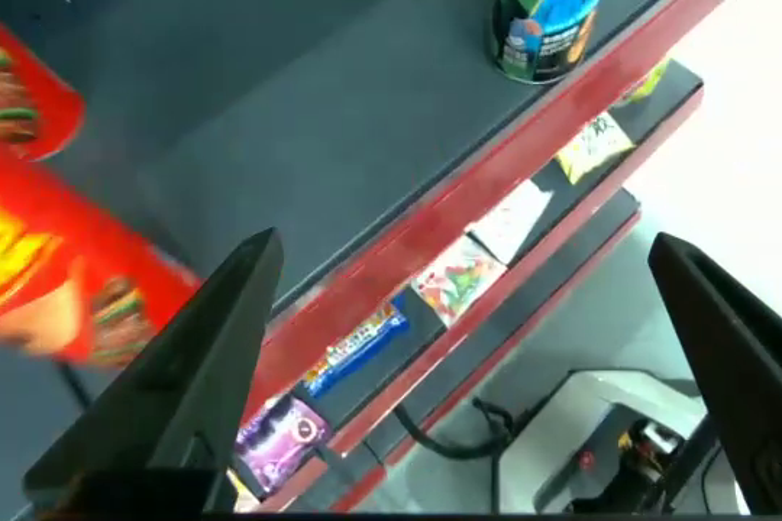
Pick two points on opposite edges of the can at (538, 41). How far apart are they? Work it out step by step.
Physical size ≈ 5.8 cm
Edge pixels: (491, 41), (587, 41)
Apparent size = 587 − 491 = 96 px
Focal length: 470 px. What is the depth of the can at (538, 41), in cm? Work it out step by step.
Depth = focal length × physical size ÷ apparent size = 470 × 5.8 ÷ 96 = 28.4 cm
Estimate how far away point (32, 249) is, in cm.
14.8
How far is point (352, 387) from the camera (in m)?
0.637
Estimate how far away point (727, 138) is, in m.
1.381
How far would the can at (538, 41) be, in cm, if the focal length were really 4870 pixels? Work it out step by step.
Depth = focal length × physical size ÷ apparent size = 4870 × 5.8 ÷ 96 = 294.2 cm
